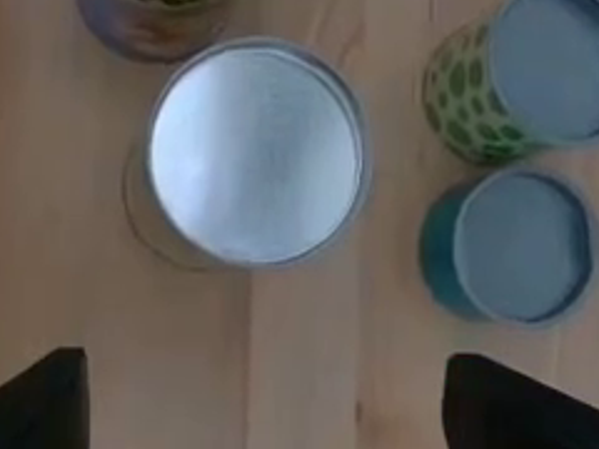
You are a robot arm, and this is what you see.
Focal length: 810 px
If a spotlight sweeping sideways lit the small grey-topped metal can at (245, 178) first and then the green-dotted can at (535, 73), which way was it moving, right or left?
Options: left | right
right
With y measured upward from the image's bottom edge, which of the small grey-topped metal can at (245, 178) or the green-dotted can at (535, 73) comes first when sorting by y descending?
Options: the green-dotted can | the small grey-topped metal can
the green-dotted can
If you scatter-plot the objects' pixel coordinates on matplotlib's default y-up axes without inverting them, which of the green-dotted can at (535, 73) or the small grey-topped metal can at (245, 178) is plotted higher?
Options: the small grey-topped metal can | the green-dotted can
the small grey-topped metal can
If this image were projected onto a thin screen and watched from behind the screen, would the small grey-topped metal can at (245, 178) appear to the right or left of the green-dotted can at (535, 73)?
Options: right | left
right
